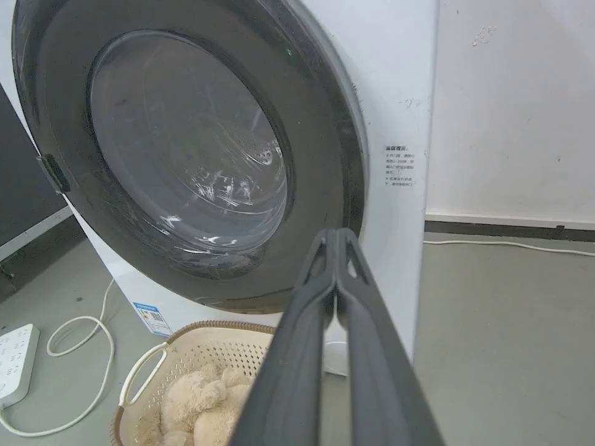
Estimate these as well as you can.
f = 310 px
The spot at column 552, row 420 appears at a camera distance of 19 in.
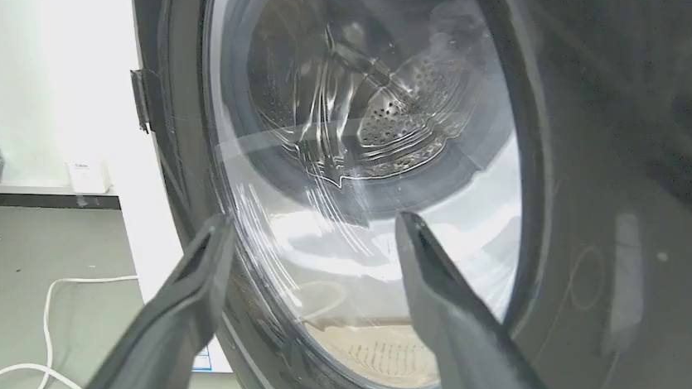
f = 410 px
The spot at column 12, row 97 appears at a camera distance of 38 in.
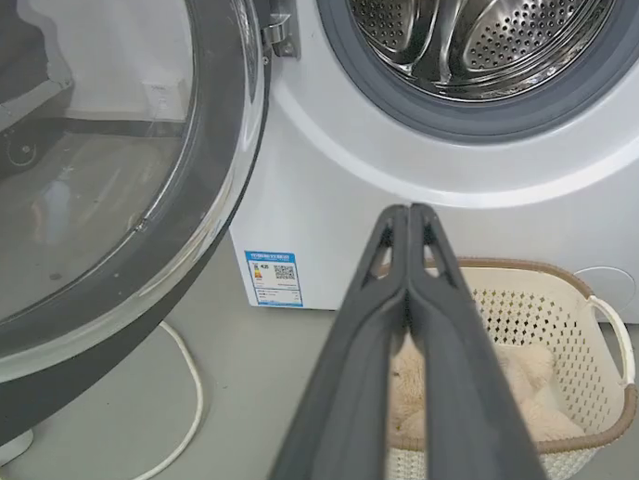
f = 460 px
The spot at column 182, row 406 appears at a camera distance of 26 in.
